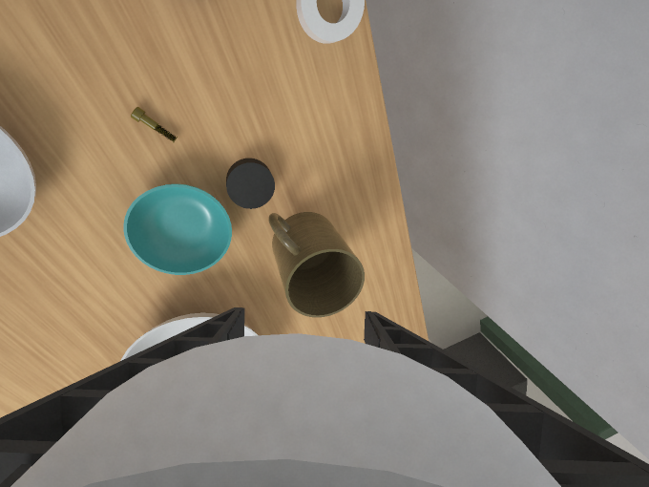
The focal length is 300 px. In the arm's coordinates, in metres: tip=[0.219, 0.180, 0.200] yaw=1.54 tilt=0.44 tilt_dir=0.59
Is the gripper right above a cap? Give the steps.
Cap: at (250, 183)
Where the gripper would land: (257, 184)
Gap right in the image: about -0.007 m
Gap up in the image: about 0.001 m
Image right, in the arm's axes = (cos(yaw), sin(yaw)) = (cos(1.54), sin(1.54)) = (0.031, 1.000)
Image up, in the arm's axes = (-sin(yaw), cos(yaw)) = (-1.000, 0.031)
Move = gap right * image right + gap up * image up = -0.007 * (0.031, 1.000) + 0.001 * (-1.000, 0.031) = (-0.001, -0.007) m
Goal = tip + move = (0.219, 0.180) + (-0.001, -0.007) = (0.218, 0.173) m
Length of the move = sqrt((-0.001)^2 + (-0.007)^2) = 0.007 m
Lined up (within 0.02 m)? 0.007 < 0.02, so yes
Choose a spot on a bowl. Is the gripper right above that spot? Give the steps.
Bowl: at (177, 229)
Where the gripper would land: (257, 184)
Gap right in the image: about -0.091 m
Gap up in the image: about -0.055 m
Image right, in the arm's axes = (cos(yaw), sin(yaw)) = (cos(1.54), sin(1.54)) = (0.031, 1.000)
Image up, in the arm's axes = (-sin(yaw), cos(yaw)) = (-1.000, 0.031)
Move = gap right * image right + gap up * image up = -0.091 * (0.031, 1.000) + (-0.055) * (-1.000, 0.031) = (0.052, -0.093) m
Goal = tip + move = (0.219, 0.180) + (0.052, -0.093) = (0.271, 0.087) m
Length of the move = sqrt(0.052^2 + (-0.093)^2) = 0.107 m
Lined up (within 0.02 m)? 0.107 >= 0.02, so no
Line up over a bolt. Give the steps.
Bolt: at (144, 118)
Where the gripper would land: (257, 184)
Gap right in the image: about -0.102 m
Gap up in the image: about 0.066 m
Image right, in the arm's axes = (cos(yaw), sin(yaw)) = (cos(1.54), sin(1.54)) = (0.031, 1.000)
Image up, in the arm's axes = (-sin(yaw), cos(yaw)) = (-1.000, 0.031)
Move = gap right * image right + gap up * image up = -0.102 * (0.031, 1.000) + 0.066 * (-1.000, 0.031) = (-0.069, -0.100) m
Goal = tip + move = (0.219, 0.180) + (-0.069, -0.100) = (0.150, 0.080) m
Length of the move = sqrt((-0.069)^2 + (-0.100)^2) = 0.121 m
Lined up to begin with (within 0.02 m)? 0.121 >= 0.02, so no
